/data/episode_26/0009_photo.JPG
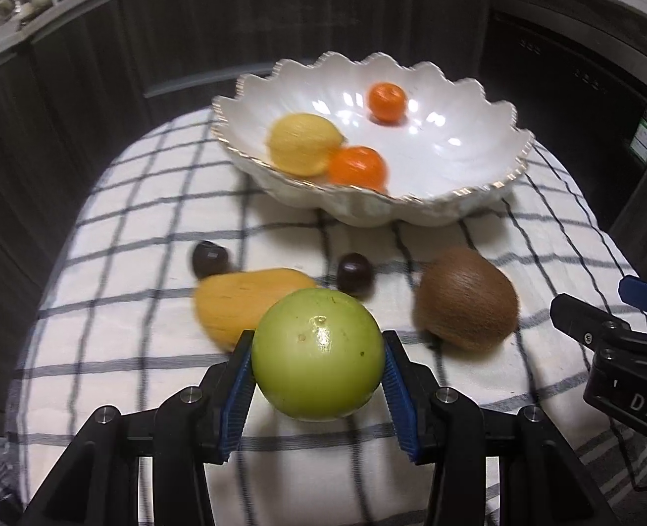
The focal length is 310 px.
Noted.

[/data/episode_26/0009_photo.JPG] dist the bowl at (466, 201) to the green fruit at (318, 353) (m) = 0.131
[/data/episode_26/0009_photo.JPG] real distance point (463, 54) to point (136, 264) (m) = 0.966
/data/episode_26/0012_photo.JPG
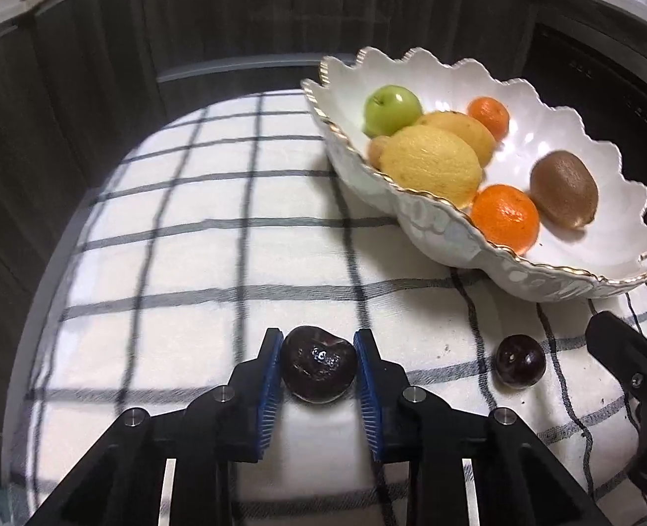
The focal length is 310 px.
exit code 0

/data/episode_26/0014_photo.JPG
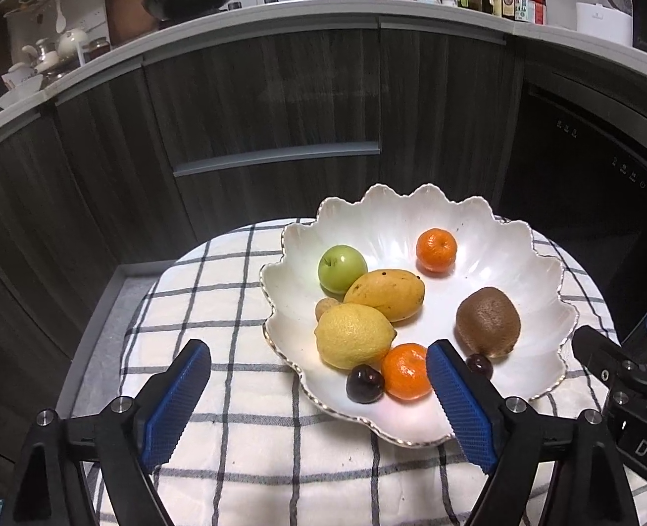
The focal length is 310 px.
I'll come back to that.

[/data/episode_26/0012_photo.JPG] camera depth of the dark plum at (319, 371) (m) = 0.104
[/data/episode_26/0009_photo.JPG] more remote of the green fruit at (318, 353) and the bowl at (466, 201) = bowl
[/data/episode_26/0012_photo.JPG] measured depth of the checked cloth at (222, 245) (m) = 0.173
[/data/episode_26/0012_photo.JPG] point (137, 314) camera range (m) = 0.142
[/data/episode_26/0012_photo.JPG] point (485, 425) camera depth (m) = 0.067
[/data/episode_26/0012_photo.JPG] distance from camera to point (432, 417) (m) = 0.069
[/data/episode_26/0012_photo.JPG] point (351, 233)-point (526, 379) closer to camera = point (526, 379)
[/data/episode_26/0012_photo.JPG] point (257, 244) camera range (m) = 0.175
